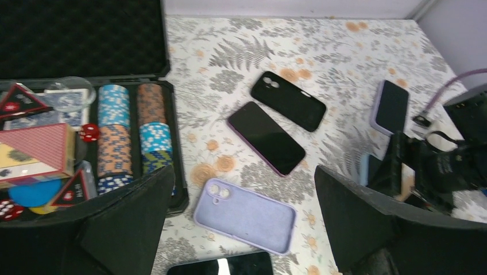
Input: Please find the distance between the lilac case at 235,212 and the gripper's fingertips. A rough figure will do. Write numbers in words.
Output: two hundred forty-four millimetres
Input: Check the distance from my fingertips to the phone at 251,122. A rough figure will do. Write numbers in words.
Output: three hundred three millimetres
